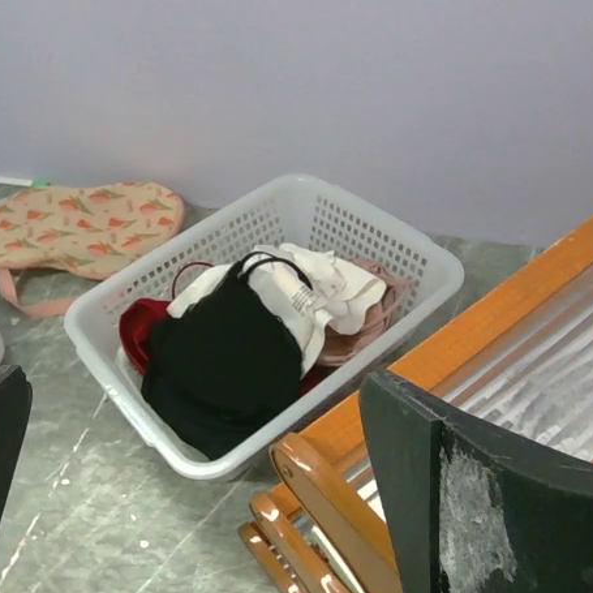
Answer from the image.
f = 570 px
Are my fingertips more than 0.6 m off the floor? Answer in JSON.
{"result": false}
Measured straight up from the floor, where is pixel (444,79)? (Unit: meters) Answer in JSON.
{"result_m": 0.204}
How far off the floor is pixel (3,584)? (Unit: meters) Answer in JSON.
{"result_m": 0.000}
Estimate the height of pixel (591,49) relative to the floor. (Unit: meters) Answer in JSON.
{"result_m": 0.239}
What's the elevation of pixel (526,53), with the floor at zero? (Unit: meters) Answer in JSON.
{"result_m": 0.234}
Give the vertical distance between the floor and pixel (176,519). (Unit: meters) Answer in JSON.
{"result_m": 0.000}
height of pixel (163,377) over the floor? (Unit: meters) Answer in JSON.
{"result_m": 0.081}
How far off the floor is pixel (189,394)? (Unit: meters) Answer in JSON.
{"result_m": 0.090}
